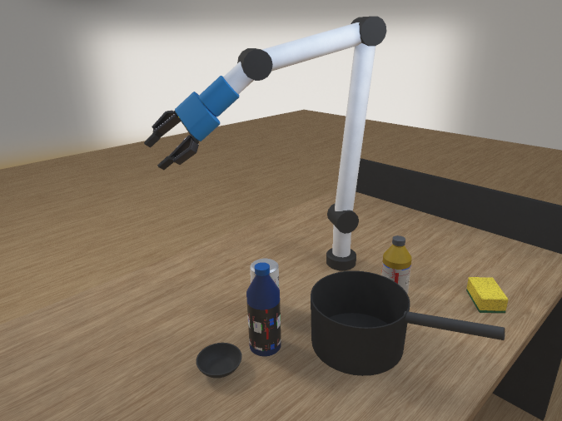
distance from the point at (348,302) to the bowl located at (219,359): 31.9 cm
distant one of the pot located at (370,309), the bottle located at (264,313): the pot
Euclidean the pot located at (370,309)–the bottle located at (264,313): 28.2 cm
